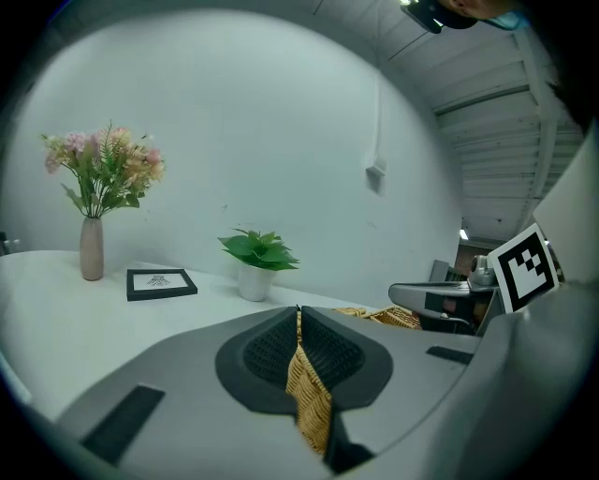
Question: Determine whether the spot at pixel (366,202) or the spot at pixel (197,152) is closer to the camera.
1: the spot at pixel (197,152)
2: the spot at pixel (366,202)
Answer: 1

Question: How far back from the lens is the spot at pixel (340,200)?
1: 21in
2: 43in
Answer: 1

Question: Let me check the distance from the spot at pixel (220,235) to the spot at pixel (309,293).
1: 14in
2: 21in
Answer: 1

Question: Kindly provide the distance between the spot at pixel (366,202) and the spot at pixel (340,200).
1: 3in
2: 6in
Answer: 2

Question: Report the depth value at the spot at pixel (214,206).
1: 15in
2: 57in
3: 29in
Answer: 1

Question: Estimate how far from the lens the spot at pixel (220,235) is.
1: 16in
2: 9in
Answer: 1

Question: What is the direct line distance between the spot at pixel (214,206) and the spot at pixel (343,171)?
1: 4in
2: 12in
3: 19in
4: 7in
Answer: 3

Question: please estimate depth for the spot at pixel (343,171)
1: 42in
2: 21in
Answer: 2

